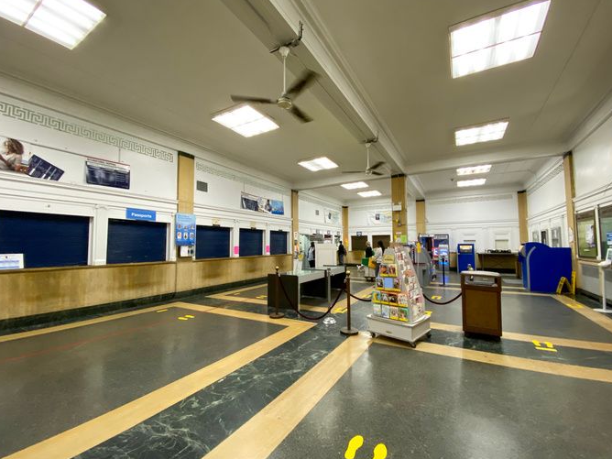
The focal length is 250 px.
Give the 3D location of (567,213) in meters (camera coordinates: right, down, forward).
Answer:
(7.51, -0.44, 7.10)

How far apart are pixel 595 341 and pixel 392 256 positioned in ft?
9.89

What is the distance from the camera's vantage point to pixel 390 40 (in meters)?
3.66

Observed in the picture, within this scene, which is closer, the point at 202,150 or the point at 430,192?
the point at 202,150

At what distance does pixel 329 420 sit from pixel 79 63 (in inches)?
241

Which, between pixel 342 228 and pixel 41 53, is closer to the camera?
pixel 41 53

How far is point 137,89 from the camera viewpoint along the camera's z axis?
192 inches

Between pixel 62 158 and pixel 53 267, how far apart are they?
6.77ft

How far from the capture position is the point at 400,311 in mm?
3469

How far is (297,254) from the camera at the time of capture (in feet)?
37.1

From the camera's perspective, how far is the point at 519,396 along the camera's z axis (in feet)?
7.30

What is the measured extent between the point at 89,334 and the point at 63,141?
3.67 metres

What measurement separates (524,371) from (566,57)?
474cm

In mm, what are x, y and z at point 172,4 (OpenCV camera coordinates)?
(-1626, -2758, 3168)

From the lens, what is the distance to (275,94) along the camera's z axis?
5.01 m

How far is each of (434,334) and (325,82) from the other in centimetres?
427

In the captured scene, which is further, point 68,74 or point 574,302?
point 574,302

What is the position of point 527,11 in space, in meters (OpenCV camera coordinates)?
(2.82, -2.77, 3.18)

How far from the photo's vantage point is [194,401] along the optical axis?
2.28 m

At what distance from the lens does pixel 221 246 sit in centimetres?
817

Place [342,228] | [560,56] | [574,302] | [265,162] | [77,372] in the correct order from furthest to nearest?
[342,228]
[265,162]
[574,302]
[560,56]
[77,372]

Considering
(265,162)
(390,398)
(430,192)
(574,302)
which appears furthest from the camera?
(430,192)

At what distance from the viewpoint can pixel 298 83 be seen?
335cm
